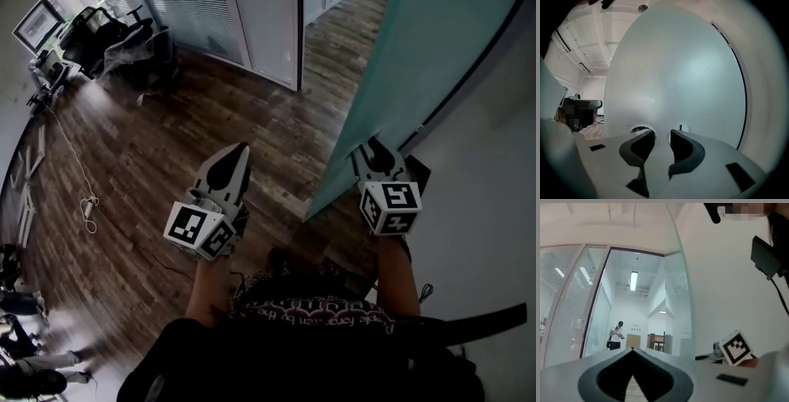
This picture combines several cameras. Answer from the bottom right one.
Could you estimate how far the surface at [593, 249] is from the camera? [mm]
Depth: 1072 millimetres.

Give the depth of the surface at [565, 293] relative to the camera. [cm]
It's about 72.9 centimetres away.

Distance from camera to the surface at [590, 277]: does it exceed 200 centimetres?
Nope

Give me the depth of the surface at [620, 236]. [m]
1.322 metres from the camera.

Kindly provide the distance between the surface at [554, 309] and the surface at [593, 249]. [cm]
The distance is about 106.4 centimetres.

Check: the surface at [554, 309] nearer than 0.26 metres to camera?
Nope

